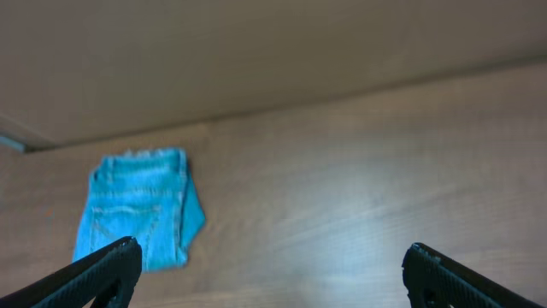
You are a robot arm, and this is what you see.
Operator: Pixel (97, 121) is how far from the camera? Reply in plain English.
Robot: The z-distance from the camera to pixel (97, 121) is 62.4 cm.
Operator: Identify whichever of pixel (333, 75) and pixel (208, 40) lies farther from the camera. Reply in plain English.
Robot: Comparing pixel (333, 75) with pixel (208, 40), the object at greater depth is pixel (333, 75).
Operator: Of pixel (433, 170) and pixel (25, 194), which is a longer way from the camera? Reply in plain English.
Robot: Of pixel (433, 170) and pixel (25, 194), the more distant from the viewpoint is pixel (25, 194).
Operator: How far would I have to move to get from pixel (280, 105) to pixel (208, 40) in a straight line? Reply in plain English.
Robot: Going straight from pixel (280, 105) to pixel (208, 40) covers 24.7 cm.
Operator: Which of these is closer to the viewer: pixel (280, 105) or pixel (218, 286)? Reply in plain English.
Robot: Looking at pixel (280, 105) and pixel (218, 286), what sits nearer the lens is pixel (218, 286).
